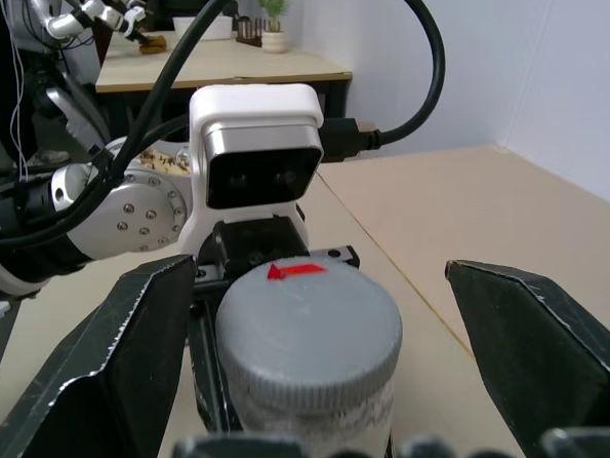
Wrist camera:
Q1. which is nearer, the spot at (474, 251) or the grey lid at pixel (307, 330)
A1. The grey lid at pixel (307, 330)

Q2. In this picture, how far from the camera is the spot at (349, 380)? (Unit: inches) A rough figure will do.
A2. 3 in

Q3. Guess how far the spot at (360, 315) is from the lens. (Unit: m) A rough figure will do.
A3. 0.10 m

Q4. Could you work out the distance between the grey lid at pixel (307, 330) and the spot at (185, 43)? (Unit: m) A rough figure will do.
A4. 0.11 m

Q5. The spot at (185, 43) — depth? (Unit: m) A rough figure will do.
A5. 0.14 m

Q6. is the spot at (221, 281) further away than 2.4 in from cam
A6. Yes

